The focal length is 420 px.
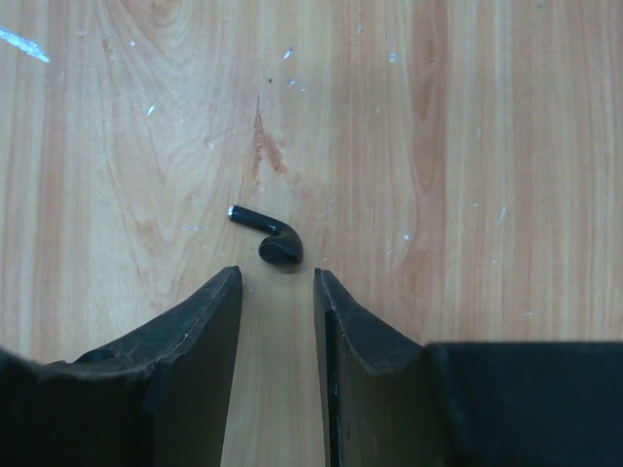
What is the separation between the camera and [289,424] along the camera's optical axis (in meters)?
0.158

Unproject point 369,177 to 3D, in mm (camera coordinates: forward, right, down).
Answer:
(161, 22, -21)

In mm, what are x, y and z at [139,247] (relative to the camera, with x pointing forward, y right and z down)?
(150, -63, 5)

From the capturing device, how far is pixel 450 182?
165mm

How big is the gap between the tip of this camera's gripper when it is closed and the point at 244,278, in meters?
0.014

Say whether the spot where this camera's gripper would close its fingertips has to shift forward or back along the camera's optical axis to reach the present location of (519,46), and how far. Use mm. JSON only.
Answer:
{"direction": "forward", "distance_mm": 19}

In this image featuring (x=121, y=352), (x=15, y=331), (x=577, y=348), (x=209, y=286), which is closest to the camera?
(x=577, y=348)

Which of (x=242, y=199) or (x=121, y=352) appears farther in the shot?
(x=242, y=199)

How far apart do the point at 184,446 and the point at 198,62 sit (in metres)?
0.129

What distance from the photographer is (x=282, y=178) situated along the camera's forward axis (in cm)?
15.6

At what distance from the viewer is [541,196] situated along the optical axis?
171mm

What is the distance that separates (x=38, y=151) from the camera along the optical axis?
0.144 meters

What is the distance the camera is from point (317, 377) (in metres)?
0.159

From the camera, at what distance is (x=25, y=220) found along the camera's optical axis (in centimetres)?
14.4

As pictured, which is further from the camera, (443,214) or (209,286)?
(443,214)

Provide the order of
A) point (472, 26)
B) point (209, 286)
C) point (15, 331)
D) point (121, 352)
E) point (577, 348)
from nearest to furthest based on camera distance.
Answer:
point (577, 348) → point (121, 352) → point (209, 286) → point (15, 331) → point (472, 26)

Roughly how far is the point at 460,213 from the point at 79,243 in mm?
144

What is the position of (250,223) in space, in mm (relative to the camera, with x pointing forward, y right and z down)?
(153, -22, -4)

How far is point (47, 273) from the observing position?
5.72 inches

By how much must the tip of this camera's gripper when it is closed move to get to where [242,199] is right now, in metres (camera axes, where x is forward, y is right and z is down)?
(0.006, -0.013, -0.030)

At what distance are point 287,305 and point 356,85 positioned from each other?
0.088m

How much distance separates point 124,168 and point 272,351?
0.285ft

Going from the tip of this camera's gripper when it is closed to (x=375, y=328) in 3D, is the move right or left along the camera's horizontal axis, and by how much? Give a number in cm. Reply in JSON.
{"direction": "right", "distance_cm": 2.7}

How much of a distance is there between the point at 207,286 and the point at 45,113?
9.0 centimetres

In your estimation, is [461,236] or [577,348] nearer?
[577,348]

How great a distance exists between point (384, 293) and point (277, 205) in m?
0.053

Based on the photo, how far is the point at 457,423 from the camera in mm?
33
